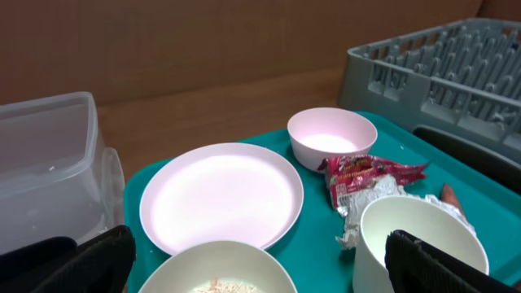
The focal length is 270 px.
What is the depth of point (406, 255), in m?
0.083
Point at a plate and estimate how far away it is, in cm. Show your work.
Position in the image: (223, 194)
Edges: (141, 202), (303, 192)
Span in pixels = sqrt((303 - 141)^2 + (202 - 192)^2) = 162 px
Physical span: about 18.4 cm
Depth = focal length * physical span / span in pixels = 270 * 18.4 / 162 = 30.7 cm
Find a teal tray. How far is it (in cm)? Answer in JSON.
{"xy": [313, 260], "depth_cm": 25.8}
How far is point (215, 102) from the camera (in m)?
0.549
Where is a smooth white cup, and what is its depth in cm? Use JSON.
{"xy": [331, 133], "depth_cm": 41.4}
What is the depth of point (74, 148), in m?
0.377
